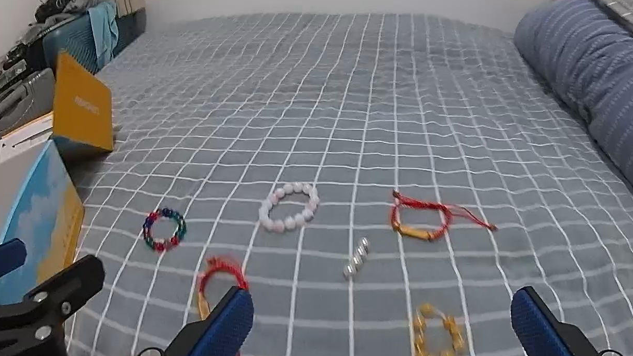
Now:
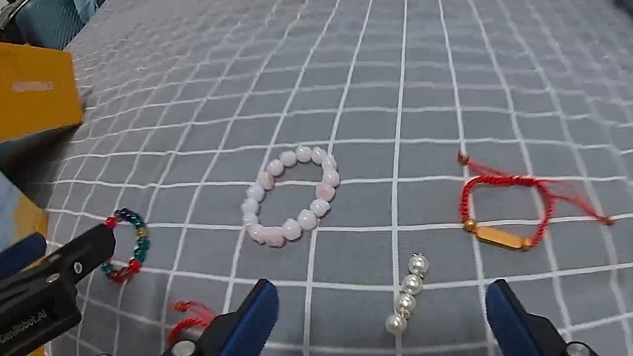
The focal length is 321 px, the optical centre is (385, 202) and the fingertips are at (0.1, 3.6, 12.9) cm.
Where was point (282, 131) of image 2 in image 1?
[283, 175]
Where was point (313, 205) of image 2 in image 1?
[303, 212]
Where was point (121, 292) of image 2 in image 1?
[160, 257]
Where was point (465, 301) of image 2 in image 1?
[392, 264]
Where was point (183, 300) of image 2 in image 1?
[214, 257]
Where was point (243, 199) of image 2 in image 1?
[258, 207]
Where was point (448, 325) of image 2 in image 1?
[381, 275]
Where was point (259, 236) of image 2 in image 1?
[269, 226]
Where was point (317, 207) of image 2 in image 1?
[306, 214]
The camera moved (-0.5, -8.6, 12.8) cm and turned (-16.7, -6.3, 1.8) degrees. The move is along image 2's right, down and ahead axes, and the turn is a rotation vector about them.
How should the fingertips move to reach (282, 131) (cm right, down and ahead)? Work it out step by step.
In image 1: (283, 175)
Lens distortion: small
Corrected for the turn = (283, 175) rotated by (16.7, 6.3, -1.8) degrees = (313, 81)
Shift in y = 81 - 131 = -50 px
Pixels from centre = 81 - 202 = -121 px
Depth = (focal length · move down - pixels from centre · move ahead) / shift = (321 · (-8.6) - (-121) · 12.8) / (-50) = (-2760.6 - (-1548.8)) / (-50) = -1211.8 / (-50) = 24.2 cm
Right of the camera ≈ -8.2 cm
Down from the camera ≈ -5.7 cm
Offset = (right, down, depth) - fingertips = (-8.2, -5.7, 24.2) - (0.1, 3.6, 12.9) = (-8.3, -9.3, 11.3) cm
Between the fingers? no
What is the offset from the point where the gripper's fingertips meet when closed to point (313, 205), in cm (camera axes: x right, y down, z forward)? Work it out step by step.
In image 1: (303, 212)
Lens distortion: small
Corrected for the turn = (303, 212) rotated by (16.7, 6.3, -1.8) degrees = (337, 119)
Shift in y = 119 - 205 = -86 px
Pixels from centre = 119 - 202 = -83 px
Depth = (focal length · move down - pixels from centre · move ahead) / shift = (321 · (-8.6) - (-83) · 12.8) / (-86) = (-2760.6 - (-1062.4)) / (-86) = -1698.2 / (-86) = 19.7 cm
Right of the camera = (x - centre x) · depth / focal length = (313 - 385) · 19.7 / 321 = -4.4 cm
Down from the camera = (y - centre y) · depth / focal length = (205 - 202) · 19.7 / 321 = 0.2 cm
Offset = (right, down, depth) - fingertips = (-4.4, 0.2, 19.7) - (0.1, 3.6, 12.9) = (-4.5, -3.4, 6.8) cm
Between the fingers? no
